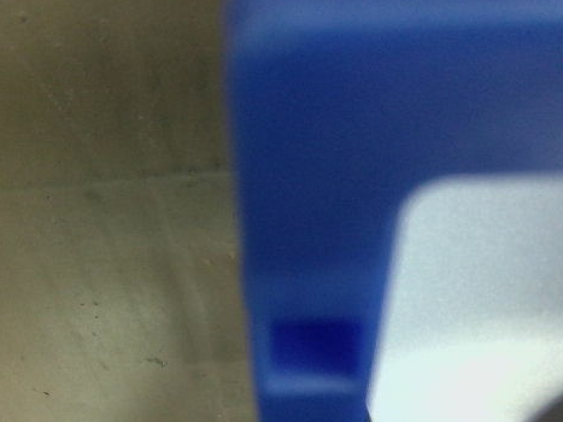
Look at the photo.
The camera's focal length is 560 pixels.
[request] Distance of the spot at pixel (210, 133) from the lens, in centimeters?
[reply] Approximately 24.2 cm.
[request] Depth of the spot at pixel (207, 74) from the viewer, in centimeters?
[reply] 22.7 cm from the camera.
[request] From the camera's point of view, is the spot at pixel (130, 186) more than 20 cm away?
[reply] yes
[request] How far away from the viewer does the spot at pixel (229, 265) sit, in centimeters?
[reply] Depth: 28.7 cm.
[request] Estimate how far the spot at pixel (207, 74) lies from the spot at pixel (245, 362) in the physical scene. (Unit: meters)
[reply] 0.181 m or so.
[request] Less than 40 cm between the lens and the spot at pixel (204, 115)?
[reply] yes
